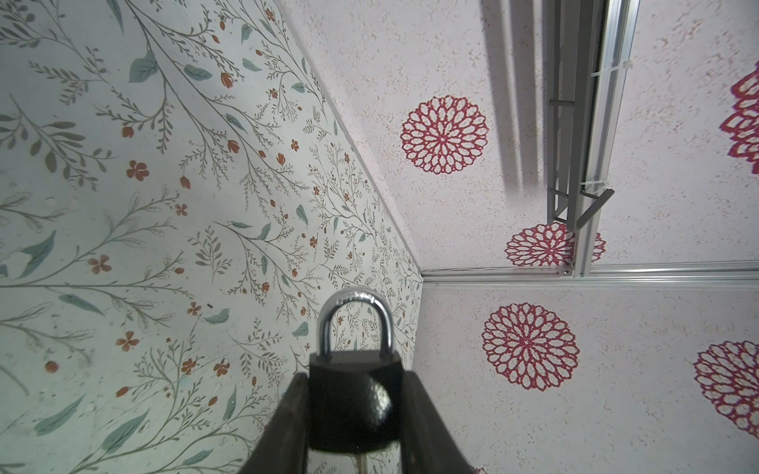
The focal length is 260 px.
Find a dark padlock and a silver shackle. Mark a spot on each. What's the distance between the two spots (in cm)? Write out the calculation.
Dark padlock: at (354, 379), depth ≈ 8.4 cm
Silver shackle: at (349, 295), depth ≈ 9.2 cm
Difference in the image plane ≈ 2.3 cm
Depth difference = 9.2 - 8.4 = 0.8 cm
Total distance = sqrt(difference in the image plane^2 + depth difference^2) = sqrt(2.3^2 + 0.8^2) = 2.4 cm
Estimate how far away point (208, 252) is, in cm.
28.2
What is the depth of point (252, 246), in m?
0.327
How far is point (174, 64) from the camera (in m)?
0.270
